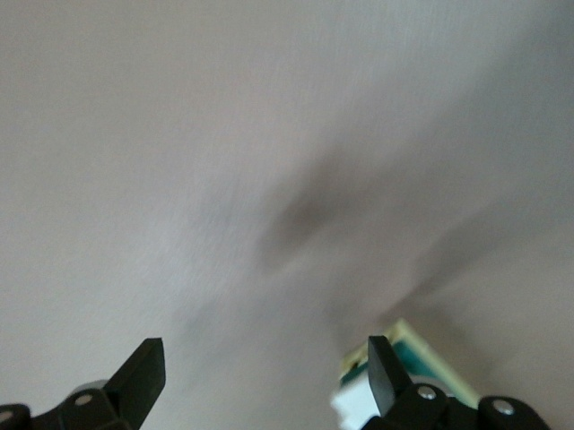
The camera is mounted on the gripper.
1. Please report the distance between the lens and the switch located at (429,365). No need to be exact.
18 centimetres
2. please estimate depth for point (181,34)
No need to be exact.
17 centimetres
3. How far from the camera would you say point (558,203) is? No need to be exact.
16 centimetres
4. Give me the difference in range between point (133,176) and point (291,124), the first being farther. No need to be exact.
3 centimetres
